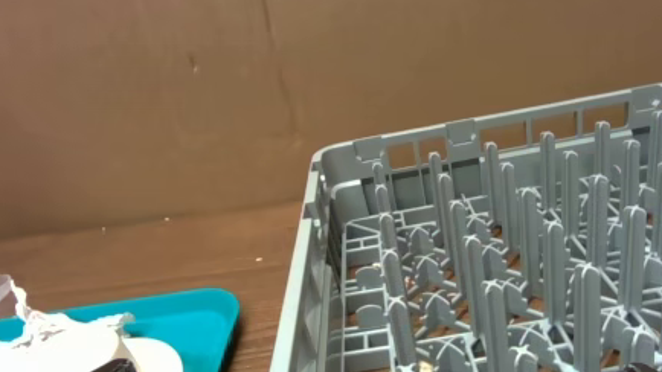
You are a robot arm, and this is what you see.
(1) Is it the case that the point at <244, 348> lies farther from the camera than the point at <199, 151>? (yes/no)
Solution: No
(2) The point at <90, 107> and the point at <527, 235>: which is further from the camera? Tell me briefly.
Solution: It's the point at <90, 107>.
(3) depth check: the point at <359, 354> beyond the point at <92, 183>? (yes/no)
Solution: No
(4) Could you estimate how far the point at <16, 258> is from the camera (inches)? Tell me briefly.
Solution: Estimated at 27.0 inches.
